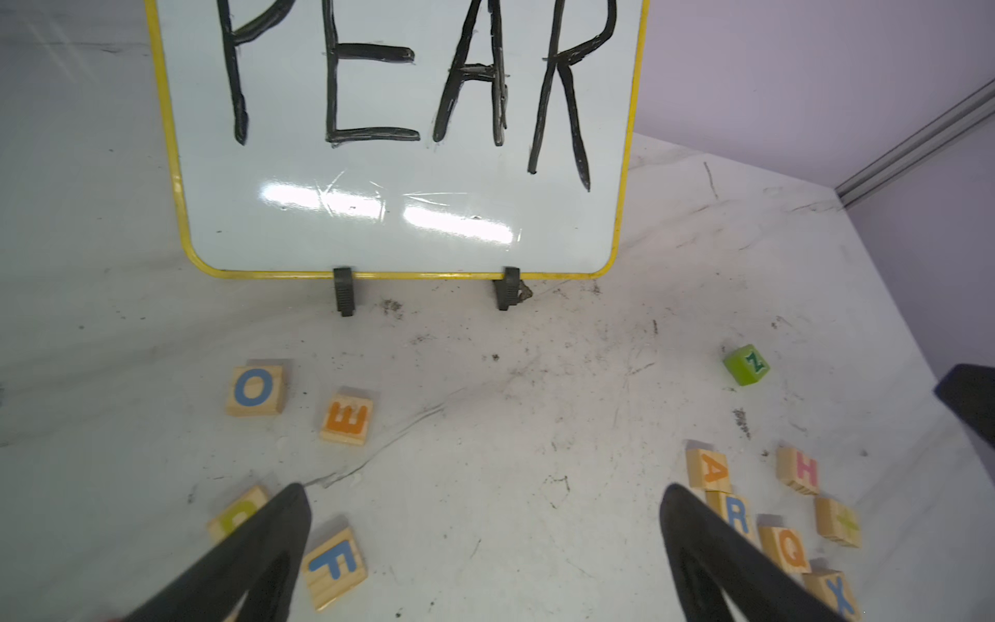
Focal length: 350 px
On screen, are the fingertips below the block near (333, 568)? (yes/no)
No
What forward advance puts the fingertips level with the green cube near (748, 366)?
Approximately 231 mm
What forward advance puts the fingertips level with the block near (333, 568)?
Approximately 58 mm
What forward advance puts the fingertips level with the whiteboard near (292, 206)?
Approximately 199 mm
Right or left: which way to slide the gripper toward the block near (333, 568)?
Left
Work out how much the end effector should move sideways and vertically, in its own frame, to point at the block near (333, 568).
Left 93 mm / down 137 mm
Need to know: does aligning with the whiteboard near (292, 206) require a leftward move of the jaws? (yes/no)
Yes
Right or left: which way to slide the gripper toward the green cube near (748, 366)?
Right
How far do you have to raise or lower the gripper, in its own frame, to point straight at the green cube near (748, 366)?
Down 124 mm
